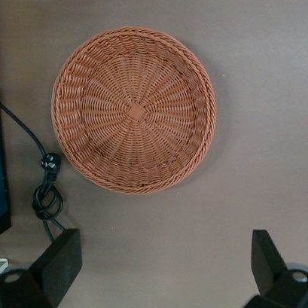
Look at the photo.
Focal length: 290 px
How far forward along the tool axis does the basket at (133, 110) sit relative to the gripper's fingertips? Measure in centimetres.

40.1 cm

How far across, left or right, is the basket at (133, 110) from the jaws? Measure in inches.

3.6 in left

